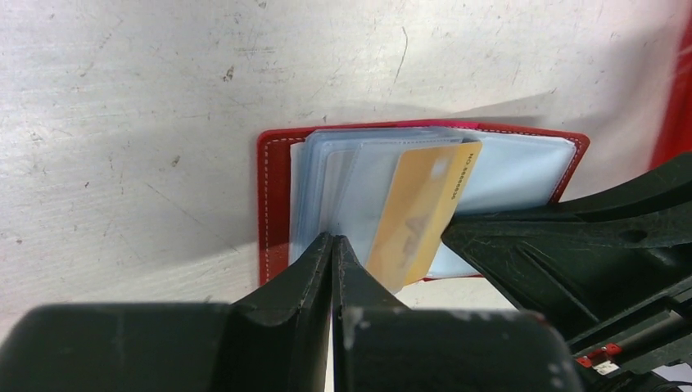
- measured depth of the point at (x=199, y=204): 13 centimetres
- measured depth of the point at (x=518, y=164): 18 centimetres
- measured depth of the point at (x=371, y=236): 16 centimetres
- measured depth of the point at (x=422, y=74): 14 centimetres
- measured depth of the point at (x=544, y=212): 18 centimetres
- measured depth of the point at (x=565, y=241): 16 centimetres
